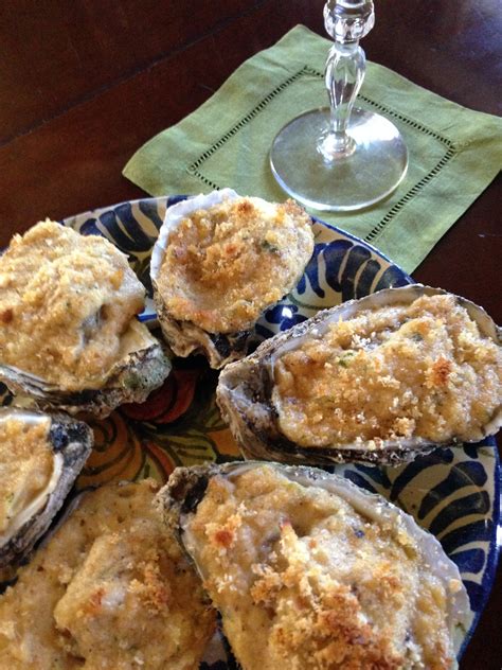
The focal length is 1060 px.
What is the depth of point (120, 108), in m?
0.59
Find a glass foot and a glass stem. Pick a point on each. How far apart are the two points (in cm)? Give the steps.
Glass foot: pixel (341, 169), depth: about 56.9 cm
Glass stem: pixel (341, 98), depth: about 54.2 cm
Offset in the image plane: about 3.2 cm
Depth offset = 56.9 - 54.2 = 2.7 cm
Total distance = sqrt(offset in the image plane^2 + depth offset^2) = sqrt(3.2^2 + 2.7^2) = 4.2 cm
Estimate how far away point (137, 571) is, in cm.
41.8
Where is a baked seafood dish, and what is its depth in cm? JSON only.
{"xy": [225, 269], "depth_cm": 46.4}
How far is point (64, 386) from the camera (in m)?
0.45
